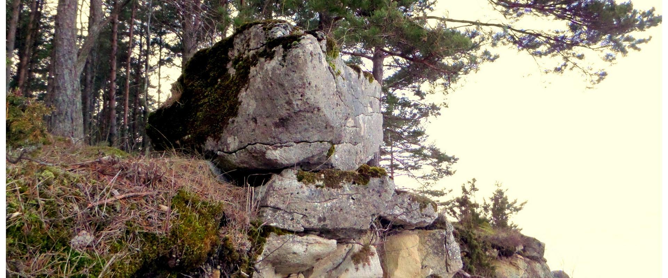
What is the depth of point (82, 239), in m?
2.92
